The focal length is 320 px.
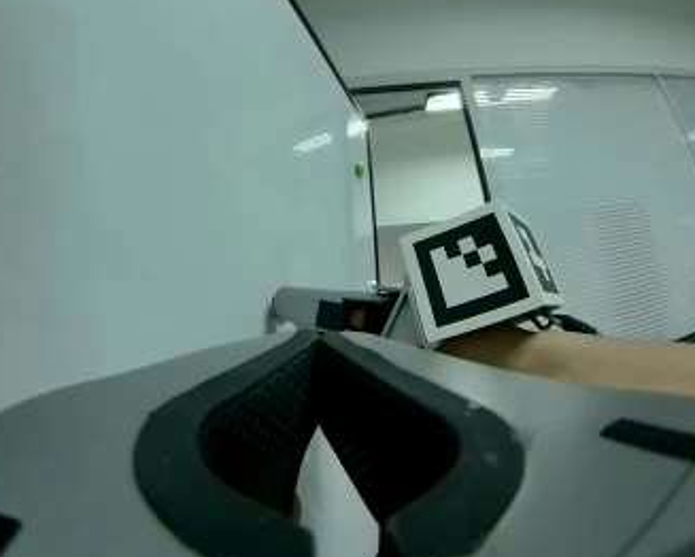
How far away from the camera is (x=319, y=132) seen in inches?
15.83

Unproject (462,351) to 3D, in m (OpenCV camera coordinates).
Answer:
(0.062, 0.041, 0.179)

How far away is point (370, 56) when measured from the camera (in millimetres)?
1360

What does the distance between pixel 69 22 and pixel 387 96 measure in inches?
127.81

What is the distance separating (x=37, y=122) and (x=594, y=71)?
6.871 ft

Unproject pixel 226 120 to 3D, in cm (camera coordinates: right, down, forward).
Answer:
(-9.5, -12.0, 21.7)

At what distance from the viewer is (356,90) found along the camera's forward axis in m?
1.345

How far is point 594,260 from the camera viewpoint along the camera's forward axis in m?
1.238

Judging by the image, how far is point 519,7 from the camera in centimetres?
133.3

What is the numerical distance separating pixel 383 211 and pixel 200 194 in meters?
3.037

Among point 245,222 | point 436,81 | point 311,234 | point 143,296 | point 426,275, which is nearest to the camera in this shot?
point 143,296

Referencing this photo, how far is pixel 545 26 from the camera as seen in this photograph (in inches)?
52.07

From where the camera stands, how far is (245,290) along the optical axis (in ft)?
0.803

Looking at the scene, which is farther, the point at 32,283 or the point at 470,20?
the point at 470,20

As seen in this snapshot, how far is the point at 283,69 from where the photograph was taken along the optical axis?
12.05 inches

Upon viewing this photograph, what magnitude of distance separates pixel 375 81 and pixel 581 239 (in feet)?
3.868

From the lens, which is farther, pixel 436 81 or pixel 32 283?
pixel 436 81

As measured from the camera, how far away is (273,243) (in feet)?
0.932

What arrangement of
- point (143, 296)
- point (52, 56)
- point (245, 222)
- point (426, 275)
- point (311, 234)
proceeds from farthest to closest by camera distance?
1. point (311, 234)
2. point (245, 222)
3. point (426, 275)
4. point (143, 296)
5. point (52, 56)

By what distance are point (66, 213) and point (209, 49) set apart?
17.0 centimetres

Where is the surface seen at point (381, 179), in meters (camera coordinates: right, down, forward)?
(0.359, -0.983, 3.140)

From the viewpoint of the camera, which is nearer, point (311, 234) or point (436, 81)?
point (311, 234)

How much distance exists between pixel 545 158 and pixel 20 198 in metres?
1.639
